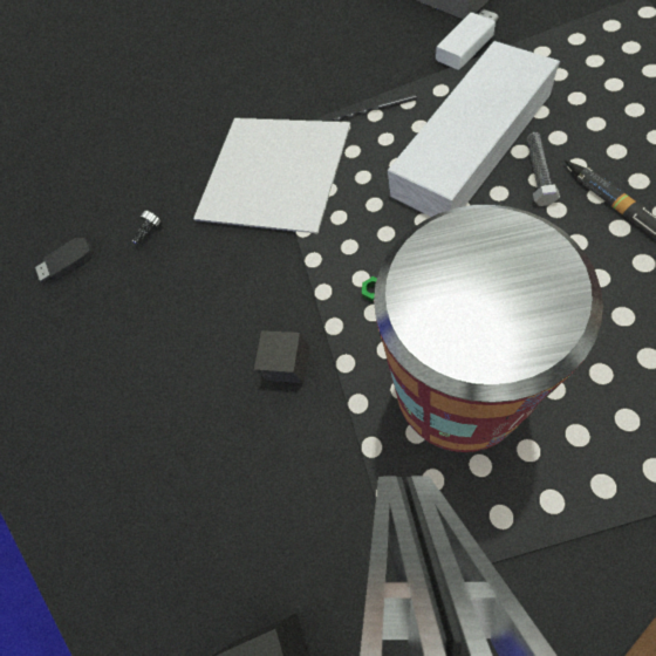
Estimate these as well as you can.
What depth does the camera see the pen seen at [615, 198] at (centimeters)? Answer: 25.9 cm
Work out how far the bolt seen at [541, 172] is from the camera's viewpoint. In centimeters, please. Answer: 27.4 cm
How much distance lies between the can seen at [483, 321] and the pen seen at [615, 198], point to point (centimeters)? Answer: 19.1 cm
Check whether the distance from the camera to the can seen at [483, 321] is below 5 cm. Answer yes or no. Answer: no
Nearer to camera: the tile seen at [274, 175], or the block seen at [281, 356]? Answer: the block
whats closer to the camera the nut seen at [367, 287] or the spot at [497, 409] Answer: the spot at [497, 409]
Which is farther out, the spot at [94, 409] or the spot at [18, 28]? Answer: the spot at [18, 28]
